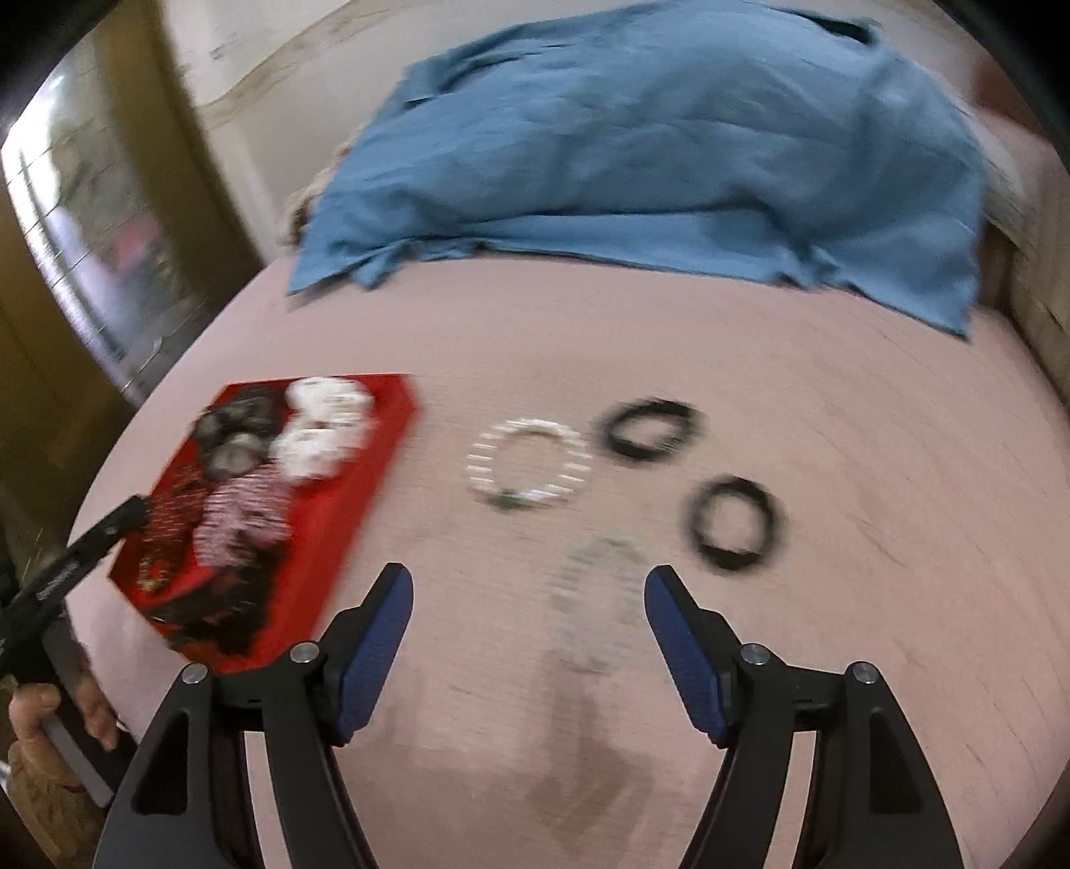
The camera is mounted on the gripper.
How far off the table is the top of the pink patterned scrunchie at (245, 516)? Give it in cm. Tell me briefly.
It reaches 4.2 cm.
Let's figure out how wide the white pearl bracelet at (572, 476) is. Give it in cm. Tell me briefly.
7.8 cm
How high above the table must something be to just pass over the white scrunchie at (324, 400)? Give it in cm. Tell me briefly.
Its top is 5.2 cm up.
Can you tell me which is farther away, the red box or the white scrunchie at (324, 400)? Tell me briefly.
The white scrunchie sits farther back.
